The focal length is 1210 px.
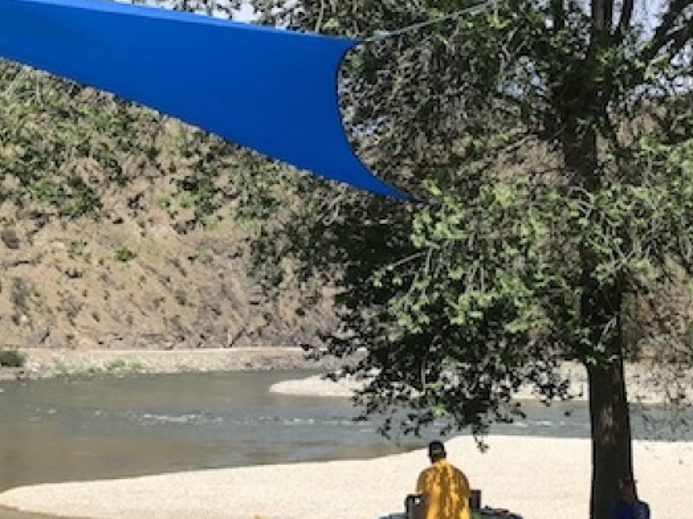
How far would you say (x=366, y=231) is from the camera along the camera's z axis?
9.08 meters

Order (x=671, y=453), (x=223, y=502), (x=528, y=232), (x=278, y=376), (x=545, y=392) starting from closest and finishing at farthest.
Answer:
(x=528, y=232), (x=545, y=392), (x=223, y=502), (x=671, y=453), (x=278, y=376)

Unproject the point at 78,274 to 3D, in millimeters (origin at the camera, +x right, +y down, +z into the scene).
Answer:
(-2440, 144, 11220)

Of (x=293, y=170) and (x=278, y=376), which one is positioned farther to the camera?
(x=278, y=376)

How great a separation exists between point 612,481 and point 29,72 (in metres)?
5.58

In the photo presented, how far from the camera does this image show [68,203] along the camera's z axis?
8776mm

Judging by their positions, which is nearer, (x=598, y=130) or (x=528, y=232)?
(x=528, y=232)

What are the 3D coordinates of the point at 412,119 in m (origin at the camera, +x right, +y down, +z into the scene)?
(0.49, -1.03, 8.97)

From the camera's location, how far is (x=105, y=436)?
127 ft

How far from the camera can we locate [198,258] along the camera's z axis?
9.68 m

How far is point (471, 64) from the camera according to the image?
842 cm

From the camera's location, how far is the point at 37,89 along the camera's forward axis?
29.4 ft

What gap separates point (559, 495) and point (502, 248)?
17.1m

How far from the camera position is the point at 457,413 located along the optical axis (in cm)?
951

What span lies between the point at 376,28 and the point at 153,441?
30.1 meters

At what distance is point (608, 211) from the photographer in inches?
297

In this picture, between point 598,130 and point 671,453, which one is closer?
point 598,130

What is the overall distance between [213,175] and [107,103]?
0.93m

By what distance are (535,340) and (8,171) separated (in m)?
4.13

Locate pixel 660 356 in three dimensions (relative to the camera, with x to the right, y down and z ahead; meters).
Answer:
(2.61, 0.81, 9.88)

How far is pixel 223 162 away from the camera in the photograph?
920 centimetres

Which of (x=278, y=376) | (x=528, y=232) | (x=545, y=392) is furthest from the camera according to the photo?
(x=278, y=376)

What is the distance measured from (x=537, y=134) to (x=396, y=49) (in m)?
1.27
